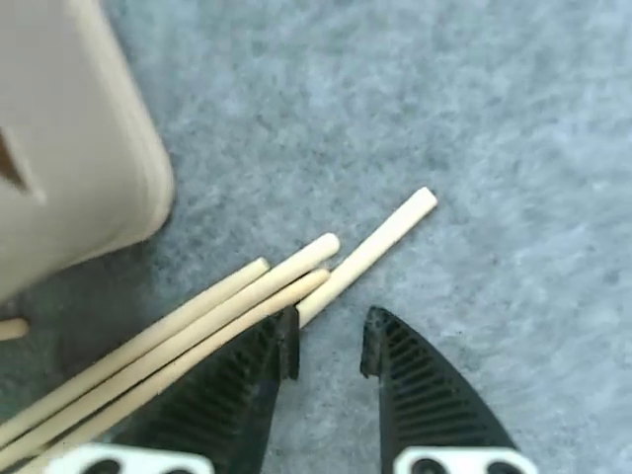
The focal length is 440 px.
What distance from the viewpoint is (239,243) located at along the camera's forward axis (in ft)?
0.394

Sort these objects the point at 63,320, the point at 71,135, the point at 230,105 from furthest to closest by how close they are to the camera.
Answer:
1. the point at 63,320
2. the point at 230,105
3. the point at 71,135

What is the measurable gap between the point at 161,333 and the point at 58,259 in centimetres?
4.6

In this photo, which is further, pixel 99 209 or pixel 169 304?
pixel 169 304

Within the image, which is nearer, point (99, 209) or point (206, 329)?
point (99, 209)

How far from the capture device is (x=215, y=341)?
0.124 metres

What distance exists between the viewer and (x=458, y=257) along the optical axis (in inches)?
4.46

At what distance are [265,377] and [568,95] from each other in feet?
0.302

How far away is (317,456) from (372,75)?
0.111 metres

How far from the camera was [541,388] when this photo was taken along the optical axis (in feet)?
0.400

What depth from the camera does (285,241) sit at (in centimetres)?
11.8

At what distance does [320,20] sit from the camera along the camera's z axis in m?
0.102

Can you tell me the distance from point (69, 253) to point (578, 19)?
116 millimetres

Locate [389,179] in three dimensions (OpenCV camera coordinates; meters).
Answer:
(0.015, -0.014, 0.110)

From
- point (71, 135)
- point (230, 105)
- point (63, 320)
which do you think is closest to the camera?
point (71, 135)

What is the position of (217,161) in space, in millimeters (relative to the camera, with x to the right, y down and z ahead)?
(-28, -19, 114)

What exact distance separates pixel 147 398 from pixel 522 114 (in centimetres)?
12.8

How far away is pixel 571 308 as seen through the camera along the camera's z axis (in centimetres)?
11.4

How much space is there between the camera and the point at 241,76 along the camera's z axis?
107 millimetres

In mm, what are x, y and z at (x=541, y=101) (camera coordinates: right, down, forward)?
(48, -30, 100)

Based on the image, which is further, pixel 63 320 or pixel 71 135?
pixel 63 320

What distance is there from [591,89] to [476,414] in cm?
7.4

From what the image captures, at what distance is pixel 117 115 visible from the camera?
104 millimetres
